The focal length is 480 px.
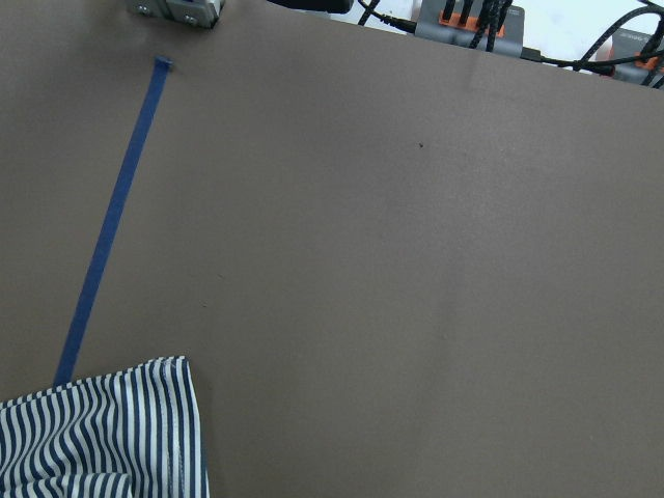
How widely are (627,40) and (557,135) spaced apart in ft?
0.566

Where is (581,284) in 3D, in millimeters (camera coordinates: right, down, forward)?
(160, 24, 309)

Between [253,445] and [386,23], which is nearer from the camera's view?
[253,445]

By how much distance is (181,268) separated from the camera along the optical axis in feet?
1.001

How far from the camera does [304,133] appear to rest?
0.325 m

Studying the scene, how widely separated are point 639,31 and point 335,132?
305 mm

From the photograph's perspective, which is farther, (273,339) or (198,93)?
(198,93)

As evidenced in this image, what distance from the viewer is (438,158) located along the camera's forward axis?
32.4 centimetres

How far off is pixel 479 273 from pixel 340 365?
4.21 inches

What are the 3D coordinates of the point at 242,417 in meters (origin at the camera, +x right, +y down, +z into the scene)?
(-0.055, 0.102, 0.289)

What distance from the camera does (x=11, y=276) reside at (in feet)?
0.993

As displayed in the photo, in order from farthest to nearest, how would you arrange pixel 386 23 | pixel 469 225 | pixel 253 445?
pixel 386 23, pixel 469 225, pixel 253 445

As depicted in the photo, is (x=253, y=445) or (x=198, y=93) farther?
(x=198, y=93)

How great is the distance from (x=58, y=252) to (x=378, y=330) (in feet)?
0.687

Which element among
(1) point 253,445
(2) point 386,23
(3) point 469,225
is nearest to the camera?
(1) point 253,445

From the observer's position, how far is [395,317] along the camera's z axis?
30.3 cm

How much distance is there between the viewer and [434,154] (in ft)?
1.064

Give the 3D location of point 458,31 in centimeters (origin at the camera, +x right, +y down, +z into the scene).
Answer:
(10.8, -18.8, 41.7)

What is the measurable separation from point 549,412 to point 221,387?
20.1 cm

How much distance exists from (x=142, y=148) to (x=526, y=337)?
0.913 ft

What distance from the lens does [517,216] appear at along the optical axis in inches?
12.49

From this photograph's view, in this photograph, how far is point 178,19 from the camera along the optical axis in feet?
1.093

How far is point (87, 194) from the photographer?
31.4 centimetres
